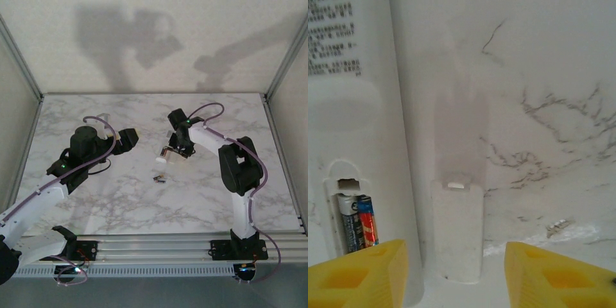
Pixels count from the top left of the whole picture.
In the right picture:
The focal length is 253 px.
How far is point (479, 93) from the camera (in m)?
0.110
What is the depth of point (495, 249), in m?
0.129
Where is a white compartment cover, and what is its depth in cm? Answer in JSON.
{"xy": [456, 231], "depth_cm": 13.1}
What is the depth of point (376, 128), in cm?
10.6
